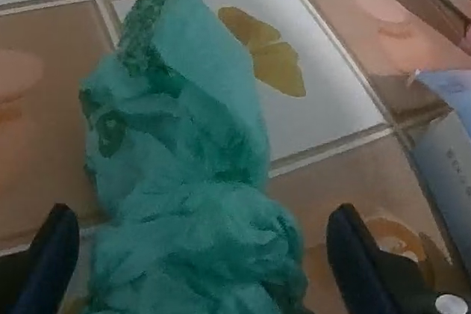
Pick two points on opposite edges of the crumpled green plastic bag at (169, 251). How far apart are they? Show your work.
Physical size ≈ 5.0 cm
Edges: (94, 245), (300, 264)
Size in the image = √((300 - 94)² + (264 - 245)²) = 207 px
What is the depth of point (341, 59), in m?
0.204
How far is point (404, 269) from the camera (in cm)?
8.4
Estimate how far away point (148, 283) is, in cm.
9.6
